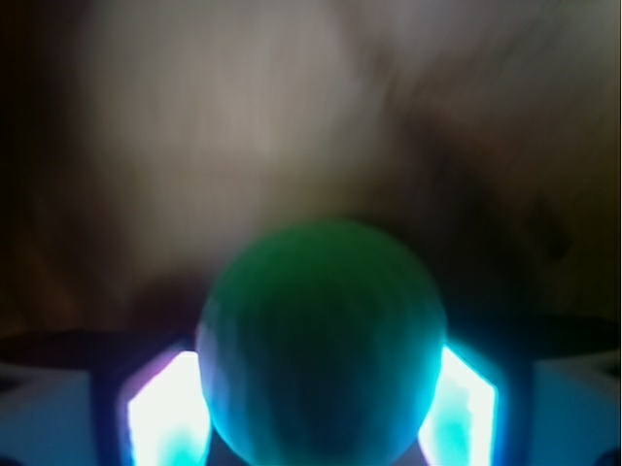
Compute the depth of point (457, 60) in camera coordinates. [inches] From the viewpoint of this photo, point (457, 60) is 2.9 in away.
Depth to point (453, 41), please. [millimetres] Along the camera's viewing axis, point (453, 41) is 73 mm out.
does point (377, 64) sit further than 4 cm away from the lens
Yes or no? Yes
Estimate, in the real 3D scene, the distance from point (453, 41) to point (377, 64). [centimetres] The actual distance between point (453, 41) and point (377, 64) is close to 1.9 cm.
